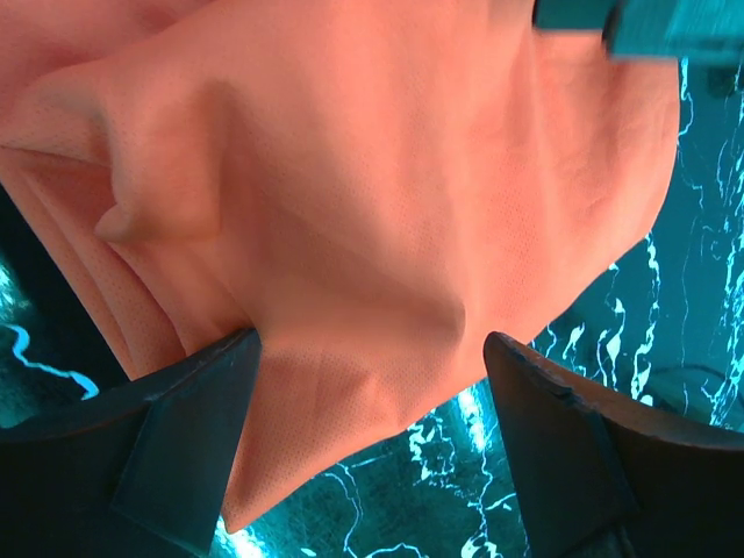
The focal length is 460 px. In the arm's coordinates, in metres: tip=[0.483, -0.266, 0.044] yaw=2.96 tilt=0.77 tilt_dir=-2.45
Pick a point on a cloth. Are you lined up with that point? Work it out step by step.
Cloth: pixel (376, 183)
Where the gripper would land if it went straight down: (367, 341)
Offset right in the picture: about 0.000 m
Offset up in the picture: about 0.052 m
Picture right, in the arm's axes = (cos(yaw), sin(yaw)) = (cos(2.96), sin(2.96)) = (-0.984, 0.181)
Picture up, in the arm's axes = (-sin(yaw), cos(yaw)) = (-0.181, -0.984)
Move = offset right * picture right + offset up * picture up = 0.000 * (-0.984, 0.181) + 0.052 * (-0.181, -0.984) = (-0.009, -0.051) m
New position = tip + move = (0.483, -0.266) + (-0.009, -0.051) = (0.474, -0.317) m
Length of the move = sqrt((-0.009)^2 + (-0.051)^2) = 0.052 m
Lined up (within 0.02 m)? 0.052 >= 0.02, so no
